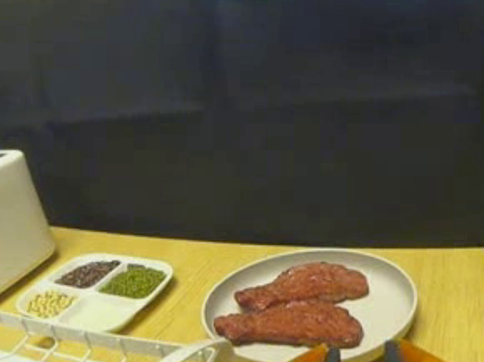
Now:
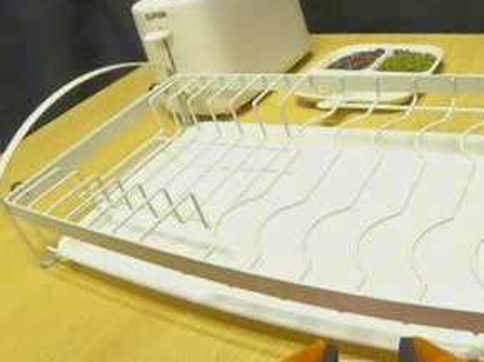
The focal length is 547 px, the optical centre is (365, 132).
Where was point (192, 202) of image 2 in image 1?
out of view
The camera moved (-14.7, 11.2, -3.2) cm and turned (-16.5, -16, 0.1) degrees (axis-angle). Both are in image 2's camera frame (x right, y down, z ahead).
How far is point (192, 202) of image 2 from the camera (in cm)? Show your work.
Match in image 1: out of view, so can't triangulate
Depth ~ 43.4 cm
